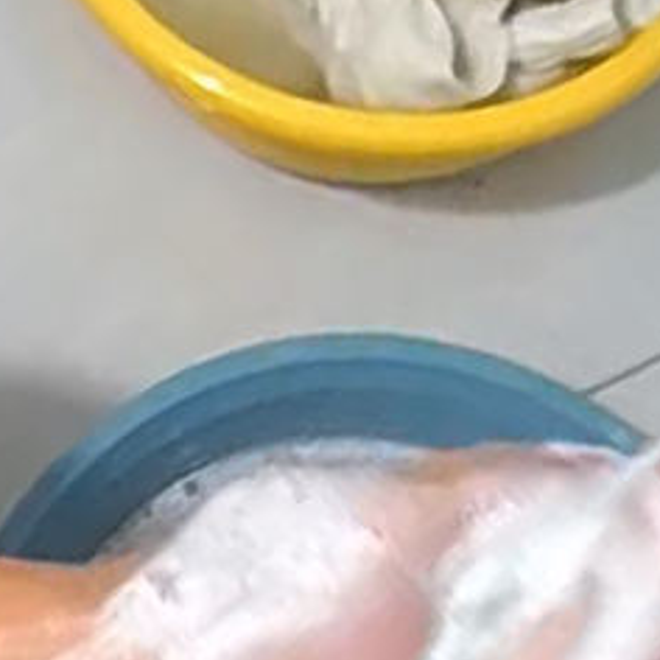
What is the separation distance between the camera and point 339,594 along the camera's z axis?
28.0 centimetres

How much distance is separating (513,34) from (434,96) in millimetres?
50

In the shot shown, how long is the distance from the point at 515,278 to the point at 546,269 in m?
0.02

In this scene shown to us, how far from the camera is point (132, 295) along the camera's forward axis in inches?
31.48

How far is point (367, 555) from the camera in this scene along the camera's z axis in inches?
11.18

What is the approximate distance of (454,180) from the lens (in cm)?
86.2

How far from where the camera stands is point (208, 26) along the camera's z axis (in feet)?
2.58

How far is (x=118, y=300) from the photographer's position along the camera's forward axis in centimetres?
79.8

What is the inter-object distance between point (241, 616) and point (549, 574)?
0.06 metres

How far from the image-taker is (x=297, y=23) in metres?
0.77

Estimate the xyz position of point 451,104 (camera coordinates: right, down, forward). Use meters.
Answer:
(0.054, -0.101, 0.721)

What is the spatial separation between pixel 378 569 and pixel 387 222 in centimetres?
57.0

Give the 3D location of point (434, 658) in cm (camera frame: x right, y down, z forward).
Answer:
(2.0, 6.2, 29.9)

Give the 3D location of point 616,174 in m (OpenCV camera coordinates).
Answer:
(0.156, -0.085, 0.883)

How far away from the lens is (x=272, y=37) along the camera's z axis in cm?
78.0

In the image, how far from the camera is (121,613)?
10.86 inches
